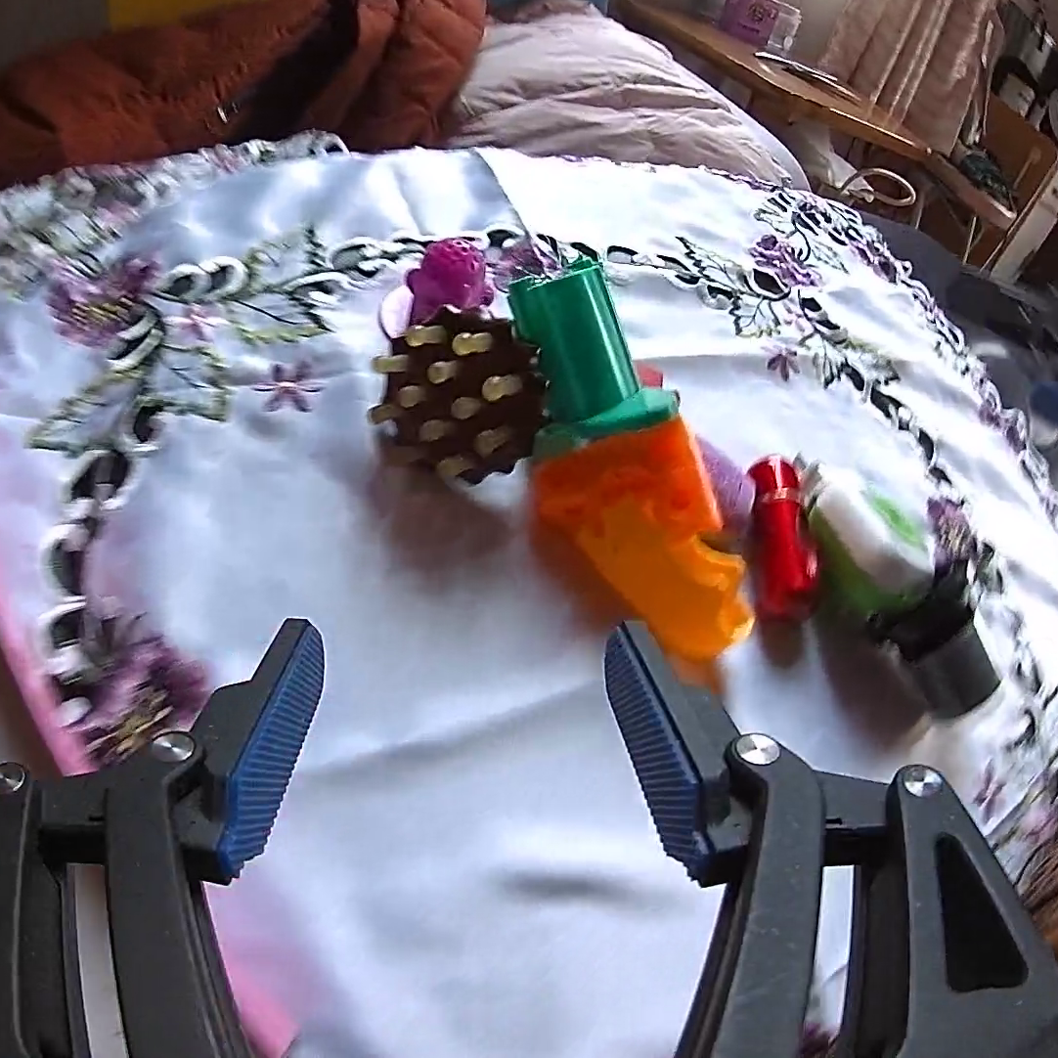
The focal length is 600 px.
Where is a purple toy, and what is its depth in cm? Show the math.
Pixel: (447, 275)
Edges: (407, 286), (487, 270)
Span in pixels = √((487 − 407)² + (286 − 270)²) = 82 px
Actual span ≈ 3.6 cm
Distance from the camera = focal length × actual span ÷ span in pixels = 600 × 3.6 ÷ 82 = 26.3 cm
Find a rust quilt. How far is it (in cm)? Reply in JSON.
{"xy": [242, 61], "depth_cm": 47.0}
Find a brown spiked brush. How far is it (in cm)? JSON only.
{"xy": [458, 397], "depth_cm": 20.1}
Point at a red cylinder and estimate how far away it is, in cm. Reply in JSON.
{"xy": [780, 535], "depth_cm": 21.3}
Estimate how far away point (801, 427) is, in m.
0.284
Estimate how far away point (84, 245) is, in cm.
27.6
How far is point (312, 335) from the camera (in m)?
0.254
